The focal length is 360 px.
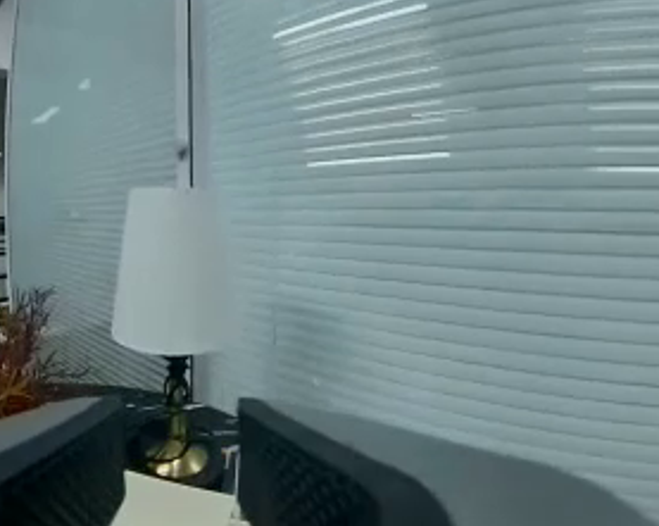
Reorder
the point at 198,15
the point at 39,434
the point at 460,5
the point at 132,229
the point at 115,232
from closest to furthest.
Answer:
the point at 39,434
the point at 132,229
the point at 460,5
the point at 198,15
the point at 115,232

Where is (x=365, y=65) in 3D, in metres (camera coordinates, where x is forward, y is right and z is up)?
(0.449, 0.060, 0.249)

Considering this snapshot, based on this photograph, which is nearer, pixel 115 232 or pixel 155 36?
pixel 155 36

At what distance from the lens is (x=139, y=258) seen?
0.329m

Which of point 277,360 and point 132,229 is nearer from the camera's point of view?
point 132,229

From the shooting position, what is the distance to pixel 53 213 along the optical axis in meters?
0.824

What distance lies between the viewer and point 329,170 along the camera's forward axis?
1.610ft

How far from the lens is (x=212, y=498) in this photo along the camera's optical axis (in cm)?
28.6

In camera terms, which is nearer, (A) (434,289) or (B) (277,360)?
(A) (434,289)

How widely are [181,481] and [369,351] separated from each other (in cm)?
29.3

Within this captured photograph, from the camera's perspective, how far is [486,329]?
43.6 cm

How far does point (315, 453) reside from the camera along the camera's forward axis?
0.084m

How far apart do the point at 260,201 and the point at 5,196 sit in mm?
1254

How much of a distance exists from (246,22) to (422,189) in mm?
378

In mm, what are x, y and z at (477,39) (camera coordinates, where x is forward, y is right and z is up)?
(394, 188, 244)

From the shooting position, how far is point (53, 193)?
81.5cm

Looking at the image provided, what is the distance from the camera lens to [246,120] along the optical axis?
0.531 m

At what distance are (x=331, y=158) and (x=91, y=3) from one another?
0.827 m

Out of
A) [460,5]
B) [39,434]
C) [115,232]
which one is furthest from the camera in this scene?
[115,232]

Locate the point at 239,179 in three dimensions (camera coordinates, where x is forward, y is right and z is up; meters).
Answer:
(0.552, -0.137, 0.132)

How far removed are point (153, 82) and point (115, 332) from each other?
52.5 centimetres

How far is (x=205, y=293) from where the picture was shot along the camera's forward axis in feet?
1.130

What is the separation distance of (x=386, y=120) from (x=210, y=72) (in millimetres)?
319
